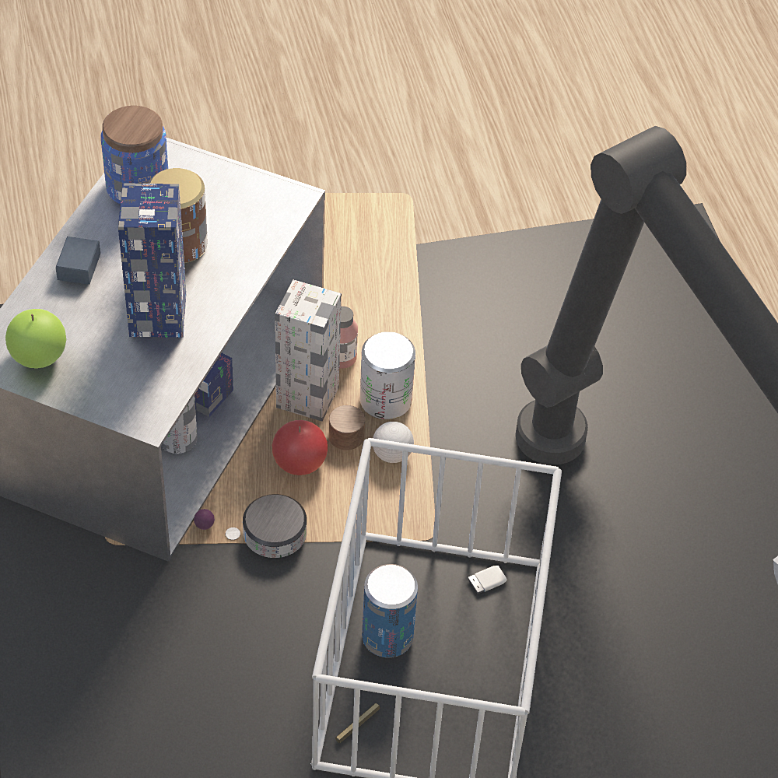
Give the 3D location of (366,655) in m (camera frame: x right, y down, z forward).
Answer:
(-0.029, 0.339, 2.434)

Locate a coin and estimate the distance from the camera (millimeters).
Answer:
[233, 534], 2541 millimeters

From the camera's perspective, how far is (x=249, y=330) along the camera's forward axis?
2.77 meters

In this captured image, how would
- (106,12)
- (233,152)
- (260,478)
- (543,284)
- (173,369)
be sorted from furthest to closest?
1. (106,12)
2. (233,152)
3. (543,284)
4. (260,478)
5. (173,369)

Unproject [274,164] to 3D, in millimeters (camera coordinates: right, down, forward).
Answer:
(-254, -497, 4234)

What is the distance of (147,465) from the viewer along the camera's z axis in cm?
236.2

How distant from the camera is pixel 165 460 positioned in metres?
2.61

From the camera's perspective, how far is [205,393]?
262.2 centimetres

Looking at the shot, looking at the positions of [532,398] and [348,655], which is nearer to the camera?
[348,655]

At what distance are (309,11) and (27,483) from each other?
7.600 feet

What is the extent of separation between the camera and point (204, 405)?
8.682ft

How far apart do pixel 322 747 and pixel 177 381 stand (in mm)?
486

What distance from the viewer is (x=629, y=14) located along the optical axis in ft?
15.12

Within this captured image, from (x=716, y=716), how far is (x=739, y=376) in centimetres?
56.5

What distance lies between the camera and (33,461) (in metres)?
2.47

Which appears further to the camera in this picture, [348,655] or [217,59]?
[217,59]

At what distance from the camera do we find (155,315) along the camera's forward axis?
2401mm

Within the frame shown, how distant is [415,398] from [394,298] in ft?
0.63
